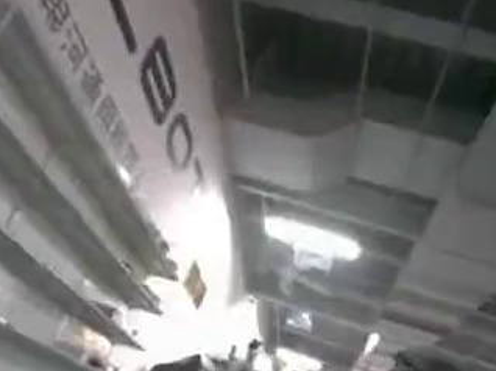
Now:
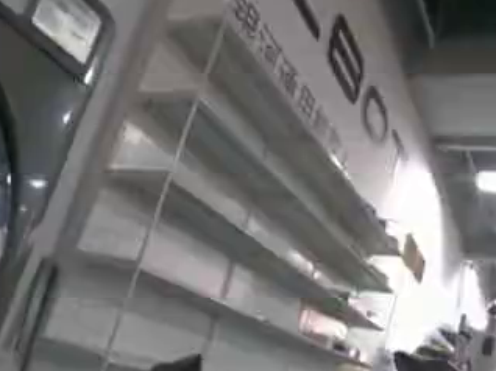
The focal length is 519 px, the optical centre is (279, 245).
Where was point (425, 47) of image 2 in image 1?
[239, 94]
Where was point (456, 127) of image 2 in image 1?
[255, 171]
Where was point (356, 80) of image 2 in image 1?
[166, 104]
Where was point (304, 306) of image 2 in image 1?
[63, 316]
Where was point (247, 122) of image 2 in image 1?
[32, 114]
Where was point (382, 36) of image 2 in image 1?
[200, 70]
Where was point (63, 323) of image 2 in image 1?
out of view
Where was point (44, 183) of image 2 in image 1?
out of view
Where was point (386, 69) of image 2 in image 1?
[198, 102]
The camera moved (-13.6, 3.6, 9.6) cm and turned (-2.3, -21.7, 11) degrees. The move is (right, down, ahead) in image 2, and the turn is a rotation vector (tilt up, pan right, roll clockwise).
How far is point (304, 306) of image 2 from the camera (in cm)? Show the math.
Same point in image 1: (63, 316)
Lens distortion: small
Without the rotation = (63, 316) rotated by (2.3, 21.7, -11) degrees = (284, 309)
Disparity in x = 284 - 304 = -20 px
Pixels from centre = 284 - 279 = 5 px
Depth = (focal length * move right - pixels from centre * move ahead) / disparity = (519 * (-13.6) - 5 * 9.6) / (-20) = (-7058.4 - 48) / (-20) = -7106.4 / (-20) = 355.3 cm
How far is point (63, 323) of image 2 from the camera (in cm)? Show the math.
Same point in image 1: out of view, so can't triangulate
Estimated depth ~ 181.1 cm
